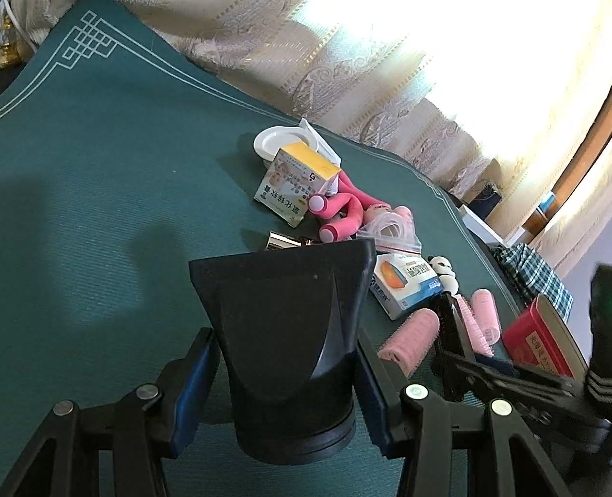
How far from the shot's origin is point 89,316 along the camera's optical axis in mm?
114

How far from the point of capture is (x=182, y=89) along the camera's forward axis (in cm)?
35.0

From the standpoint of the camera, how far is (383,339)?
0.205m

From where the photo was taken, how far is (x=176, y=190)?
0.690 ft

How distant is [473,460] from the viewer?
5.9 cm

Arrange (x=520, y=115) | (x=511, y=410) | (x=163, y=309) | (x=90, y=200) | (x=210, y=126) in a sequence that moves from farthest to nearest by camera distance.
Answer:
1. (x=520, y=115)
2. (x=210, y=126)
3. (x=90, y=200)
4. (x=163, y=309)
5. (x=511, y=410)

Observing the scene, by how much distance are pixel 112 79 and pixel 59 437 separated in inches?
15.43

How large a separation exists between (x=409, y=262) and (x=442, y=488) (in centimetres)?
23.8

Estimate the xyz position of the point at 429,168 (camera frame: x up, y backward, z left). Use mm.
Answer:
(196, -669, -303)

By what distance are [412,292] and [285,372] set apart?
0.173m

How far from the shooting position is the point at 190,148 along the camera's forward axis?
263mm

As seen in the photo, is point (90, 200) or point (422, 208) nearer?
point (90, 200)

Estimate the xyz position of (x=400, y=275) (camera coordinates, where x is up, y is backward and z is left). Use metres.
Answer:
(-0.022, -0.245, -0.080)

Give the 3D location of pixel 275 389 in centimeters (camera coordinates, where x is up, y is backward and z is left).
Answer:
(-4.6, -8.9, 0.9)

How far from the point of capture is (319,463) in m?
0.119

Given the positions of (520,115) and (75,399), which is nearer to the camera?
(75,399)

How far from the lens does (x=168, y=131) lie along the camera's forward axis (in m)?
0.266

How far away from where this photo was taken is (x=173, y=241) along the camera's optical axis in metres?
0.175

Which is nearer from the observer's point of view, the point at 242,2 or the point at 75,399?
the point at 75,399

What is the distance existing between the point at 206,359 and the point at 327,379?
42 mm

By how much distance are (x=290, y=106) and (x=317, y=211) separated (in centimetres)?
32.9

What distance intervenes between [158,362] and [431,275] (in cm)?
24.4

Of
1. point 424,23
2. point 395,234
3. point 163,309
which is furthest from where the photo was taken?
point 424,23
